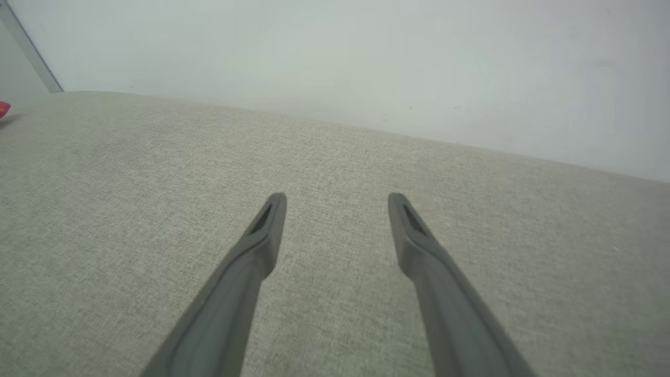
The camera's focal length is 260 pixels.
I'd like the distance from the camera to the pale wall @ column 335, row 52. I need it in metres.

0.418

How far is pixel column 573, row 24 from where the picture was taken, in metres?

0.302

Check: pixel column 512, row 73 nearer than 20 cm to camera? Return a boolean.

False

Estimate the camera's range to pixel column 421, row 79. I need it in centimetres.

40.2

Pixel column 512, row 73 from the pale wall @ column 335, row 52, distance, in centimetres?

26.7

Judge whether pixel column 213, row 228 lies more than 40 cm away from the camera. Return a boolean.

False

